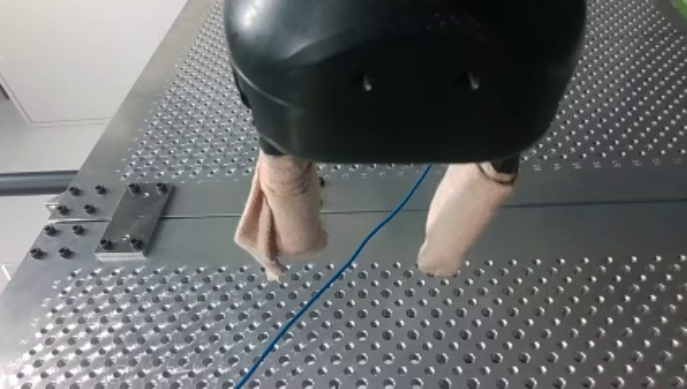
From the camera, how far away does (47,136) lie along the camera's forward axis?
189.4 cm

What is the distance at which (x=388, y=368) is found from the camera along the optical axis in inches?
14.49

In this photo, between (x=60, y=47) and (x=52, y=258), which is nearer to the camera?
(x=52, y=258)

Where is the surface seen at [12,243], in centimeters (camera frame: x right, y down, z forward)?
(-105.9, 10.7, 155.0)

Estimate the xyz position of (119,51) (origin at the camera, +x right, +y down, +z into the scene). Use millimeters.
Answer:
(-778, -537, 1672)

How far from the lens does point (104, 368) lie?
388 mm

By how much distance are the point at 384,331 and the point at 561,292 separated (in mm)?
149

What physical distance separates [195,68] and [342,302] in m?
0.478

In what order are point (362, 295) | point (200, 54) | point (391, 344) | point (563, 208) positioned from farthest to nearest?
point (200, 54)
point (563, 208)
point (362, 295)
point (391, 344)

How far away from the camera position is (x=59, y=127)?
6.350ft

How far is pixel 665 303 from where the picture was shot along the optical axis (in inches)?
15.29

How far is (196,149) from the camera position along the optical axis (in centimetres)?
58.5

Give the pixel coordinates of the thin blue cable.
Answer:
[357, 250]

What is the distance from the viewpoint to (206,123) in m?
0.621

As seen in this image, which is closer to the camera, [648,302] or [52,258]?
[648,302]

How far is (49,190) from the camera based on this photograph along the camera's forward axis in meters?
0.622

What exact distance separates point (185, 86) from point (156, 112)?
0.217ft

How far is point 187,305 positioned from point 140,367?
61mm
